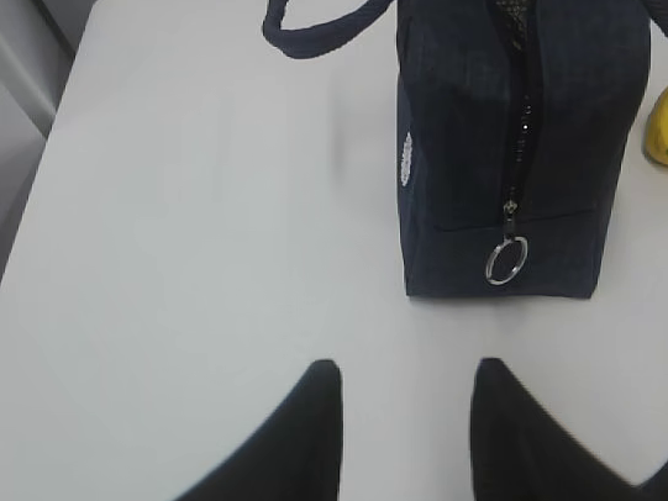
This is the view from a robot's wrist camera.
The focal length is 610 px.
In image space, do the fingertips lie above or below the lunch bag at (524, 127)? Below.
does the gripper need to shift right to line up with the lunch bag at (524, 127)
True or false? True.
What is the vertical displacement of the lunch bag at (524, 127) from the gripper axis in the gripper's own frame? 2.5 centimetres up.
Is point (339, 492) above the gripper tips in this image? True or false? False.
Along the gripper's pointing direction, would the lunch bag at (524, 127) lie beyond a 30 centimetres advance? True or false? False.
